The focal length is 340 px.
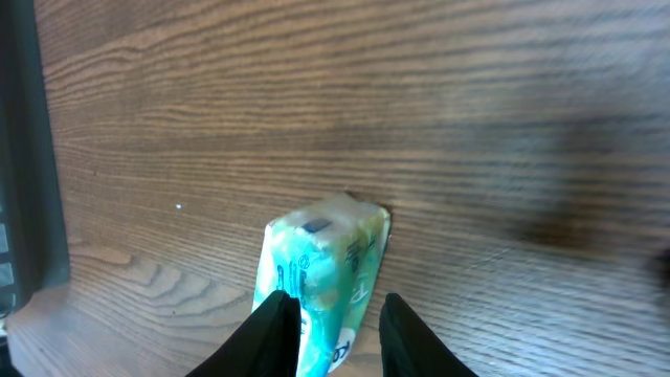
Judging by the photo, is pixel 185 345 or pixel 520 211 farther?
pixel 185 345

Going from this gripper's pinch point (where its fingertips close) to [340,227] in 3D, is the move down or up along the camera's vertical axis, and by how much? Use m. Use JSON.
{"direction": "up", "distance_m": 0.021}

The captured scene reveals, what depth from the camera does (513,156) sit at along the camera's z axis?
4.41 inches

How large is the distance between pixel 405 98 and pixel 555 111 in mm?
49

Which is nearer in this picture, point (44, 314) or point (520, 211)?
point (520, 211)

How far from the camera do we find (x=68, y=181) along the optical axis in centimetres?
31.8

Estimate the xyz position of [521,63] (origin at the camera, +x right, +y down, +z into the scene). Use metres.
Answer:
(0.059, -0.040, 0.107)

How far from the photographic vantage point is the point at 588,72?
0.098 metres

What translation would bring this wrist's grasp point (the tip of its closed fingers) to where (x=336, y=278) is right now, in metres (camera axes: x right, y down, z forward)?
(0.001, -0.007, 0.006)

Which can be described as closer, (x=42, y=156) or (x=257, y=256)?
(x=257, y=256)

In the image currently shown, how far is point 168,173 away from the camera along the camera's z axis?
0.739 ft

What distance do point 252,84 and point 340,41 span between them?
5.4 cm

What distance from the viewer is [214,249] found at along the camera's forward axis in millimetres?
210

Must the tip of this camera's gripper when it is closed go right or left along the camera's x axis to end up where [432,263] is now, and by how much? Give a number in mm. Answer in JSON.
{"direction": "right", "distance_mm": 39}

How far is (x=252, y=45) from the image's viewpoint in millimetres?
168

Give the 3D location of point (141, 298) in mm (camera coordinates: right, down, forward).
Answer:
(-157, 89, 273)

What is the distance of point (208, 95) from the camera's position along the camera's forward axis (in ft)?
0.628

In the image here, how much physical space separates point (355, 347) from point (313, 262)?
3.28 inches

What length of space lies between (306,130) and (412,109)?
5.2cm

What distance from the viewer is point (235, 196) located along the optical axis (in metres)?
0.192

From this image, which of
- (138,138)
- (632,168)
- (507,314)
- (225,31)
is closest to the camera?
(632,168)

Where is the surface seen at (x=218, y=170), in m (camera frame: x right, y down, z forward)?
(-0.068, -0.011, 0.196)

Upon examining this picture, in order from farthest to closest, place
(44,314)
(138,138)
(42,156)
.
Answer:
(44,314) > (42,156) > (138,138)

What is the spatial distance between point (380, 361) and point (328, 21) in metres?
0.151

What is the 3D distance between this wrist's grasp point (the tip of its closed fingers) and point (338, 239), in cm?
2.0

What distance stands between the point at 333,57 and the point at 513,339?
12.9 cm

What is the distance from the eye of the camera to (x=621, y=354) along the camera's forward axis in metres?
0.103
